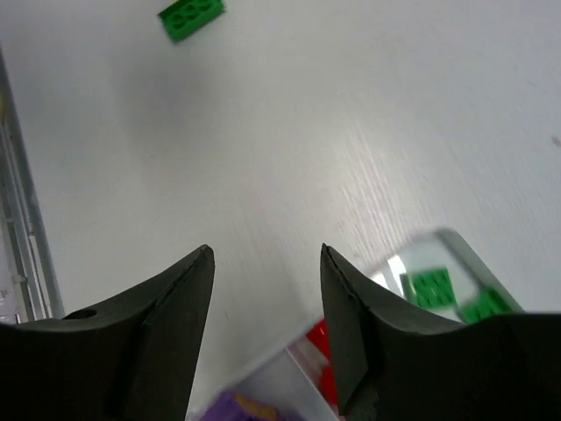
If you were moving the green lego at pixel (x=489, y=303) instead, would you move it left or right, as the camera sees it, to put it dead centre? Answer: Left
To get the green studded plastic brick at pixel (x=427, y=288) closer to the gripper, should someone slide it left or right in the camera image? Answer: Left
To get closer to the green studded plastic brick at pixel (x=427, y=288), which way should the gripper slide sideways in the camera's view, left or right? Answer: Right
